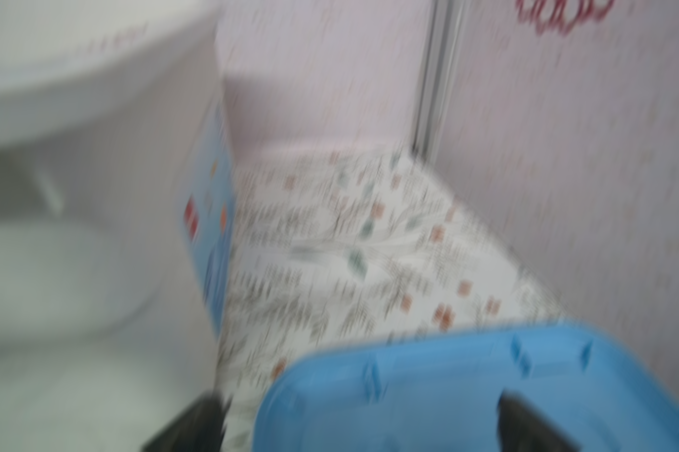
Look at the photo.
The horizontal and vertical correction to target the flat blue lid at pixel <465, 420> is 2.5 inches to the right and 3.0 inches down.
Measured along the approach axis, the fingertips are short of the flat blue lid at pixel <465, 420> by 1.9 inches.
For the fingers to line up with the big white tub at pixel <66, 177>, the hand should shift 2.7 inches to the left.
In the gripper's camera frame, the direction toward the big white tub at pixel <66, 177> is up.
